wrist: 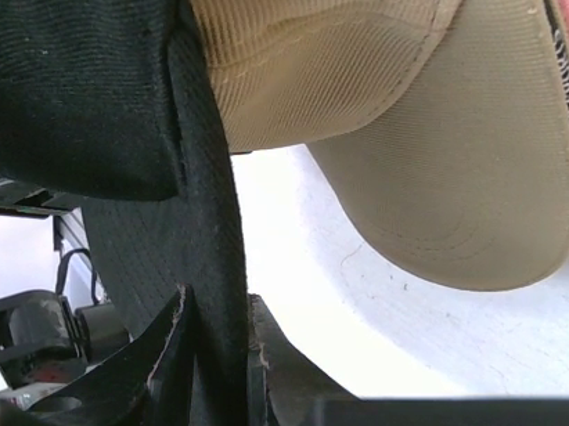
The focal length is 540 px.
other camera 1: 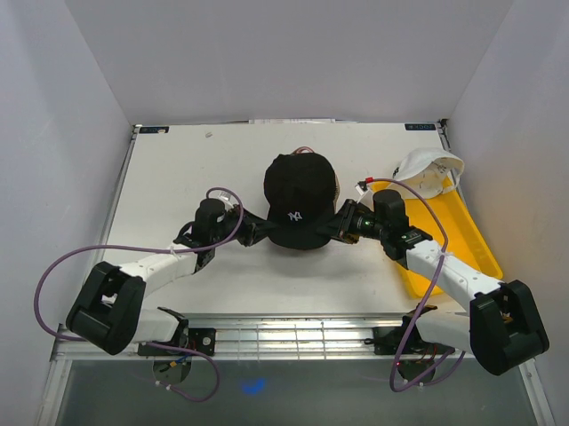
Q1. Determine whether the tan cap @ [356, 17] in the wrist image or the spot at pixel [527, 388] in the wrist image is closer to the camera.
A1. The tan cap @ [356, 17] in the wrist image.

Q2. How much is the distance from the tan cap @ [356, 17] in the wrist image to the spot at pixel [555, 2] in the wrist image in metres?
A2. 0.038 metres.

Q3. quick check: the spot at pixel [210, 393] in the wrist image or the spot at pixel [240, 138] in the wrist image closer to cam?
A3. The spot at pixel [210, 393] in the wrist image.

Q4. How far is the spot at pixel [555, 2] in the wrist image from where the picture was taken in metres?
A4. 0.104 metres.

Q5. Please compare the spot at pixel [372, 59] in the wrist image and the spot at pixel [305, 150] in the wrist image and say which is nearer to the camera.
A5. The spot at pixel [372, 59] in the wrist image.

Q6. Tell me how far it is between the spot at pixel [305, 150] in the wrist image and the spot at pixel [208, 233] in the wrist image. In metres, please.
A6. 0.214 metres.

